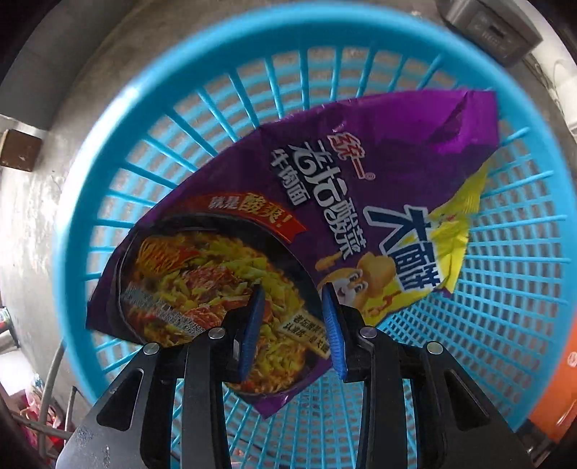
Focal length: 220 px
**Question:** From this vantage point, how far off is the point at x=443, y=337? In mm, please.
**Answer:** 161 mm

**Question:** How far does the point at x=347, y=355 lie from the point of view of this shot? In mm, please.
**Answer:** 63 mm

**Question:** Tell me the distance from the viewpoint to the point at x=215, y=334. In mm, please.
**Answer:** 68 mm

